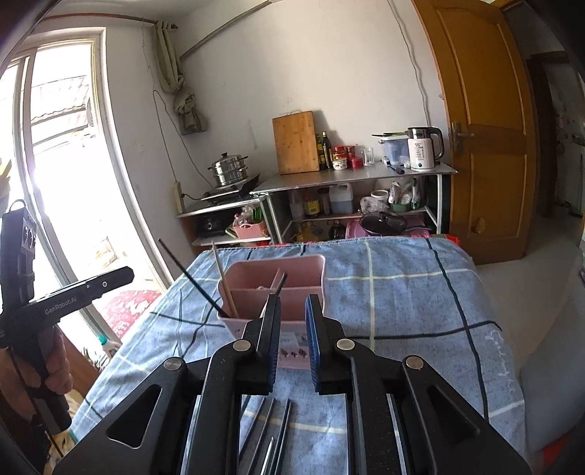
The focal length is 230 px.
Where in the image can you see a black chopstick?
(191, 278)

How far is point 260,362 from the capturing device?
0.072 m

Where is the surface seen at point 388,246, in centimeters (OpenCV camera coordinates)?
(23.8, 0.3, 51.7)

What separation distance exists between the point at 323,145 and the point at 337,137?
0.417ft

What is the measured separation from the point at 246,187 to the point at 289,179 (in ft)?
0.961

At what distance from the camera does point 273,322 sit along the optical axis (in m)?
0.094

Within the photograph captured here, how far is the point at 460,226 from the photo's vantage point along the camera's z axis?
3.760ft

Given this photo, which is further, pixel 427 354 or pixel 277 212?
pixel 277 212

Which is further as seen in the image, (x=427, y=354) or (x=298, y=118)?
(x=298, y=118)

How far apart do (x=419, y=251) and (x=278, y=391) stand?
1.374ft

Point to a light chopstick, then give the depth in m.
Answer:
(225, 283), 0.310 m

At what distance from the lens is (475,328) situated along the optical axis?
24.8 centimetres

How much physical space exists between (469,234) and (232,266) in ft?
4.927

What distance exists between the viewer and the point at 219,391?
0.179ft

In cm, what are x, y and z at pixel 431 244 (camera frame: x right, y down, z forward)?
(34.0, -0.1, 47.0)

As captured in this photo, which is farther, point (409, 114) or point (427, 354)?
point (409, 114)

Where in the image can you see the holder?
[301, 299]

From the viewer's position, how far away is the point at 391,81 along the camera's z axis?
111.2 centimetres

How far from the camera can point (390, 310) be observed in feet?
1.149

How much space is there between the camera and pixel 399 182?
1288 mm
